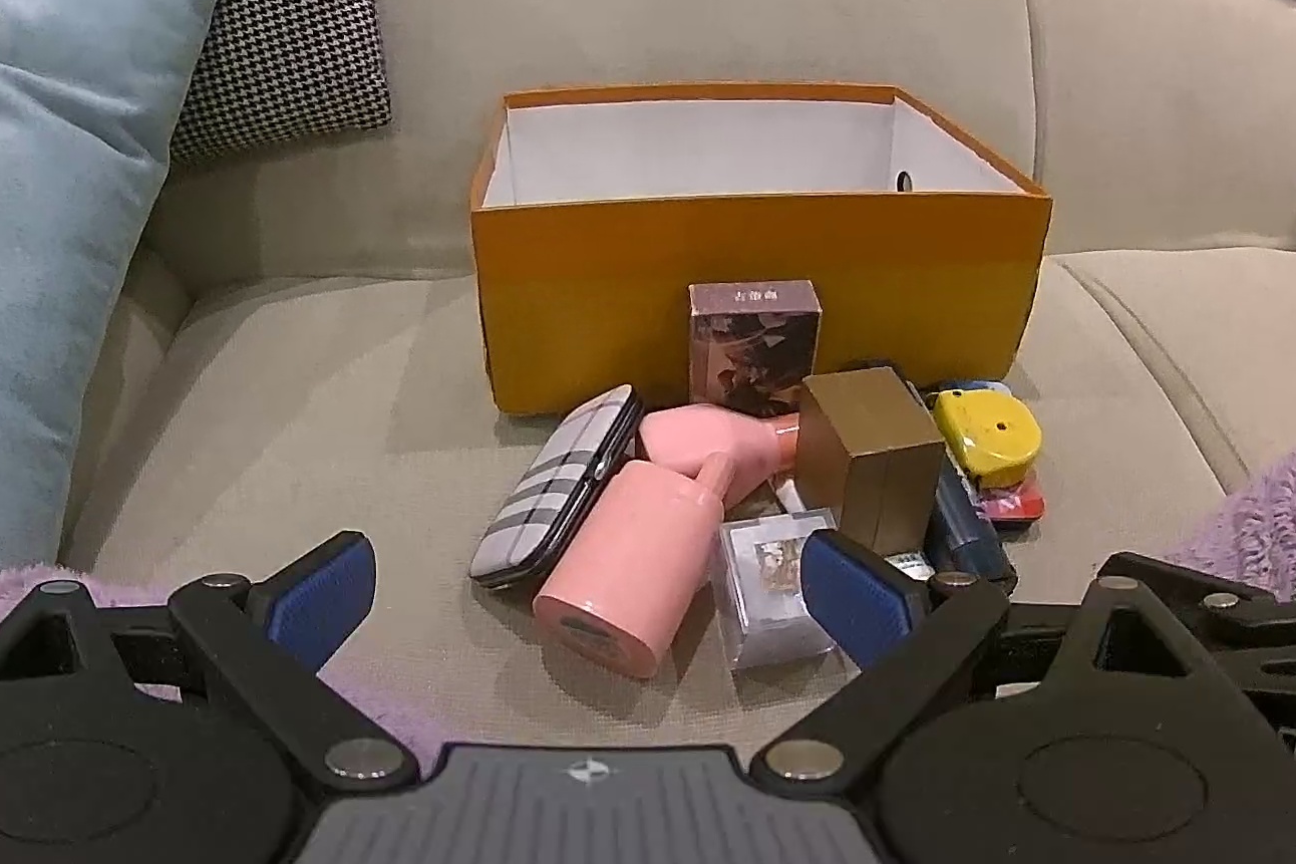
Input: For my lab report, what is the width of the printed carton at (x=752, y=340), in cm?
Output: 5.6 cm
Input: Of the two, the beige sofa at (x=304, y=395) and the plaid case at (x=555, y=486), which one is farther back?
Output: the beige sofa
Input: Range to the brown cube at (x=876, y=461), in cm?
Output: 26.5 cm
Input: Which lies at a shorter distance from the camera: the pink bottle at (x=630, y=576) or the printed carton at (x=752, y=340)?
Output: the pink bottle
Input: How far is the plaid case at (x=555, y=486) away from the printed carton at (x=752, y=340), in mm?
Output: 104 mm
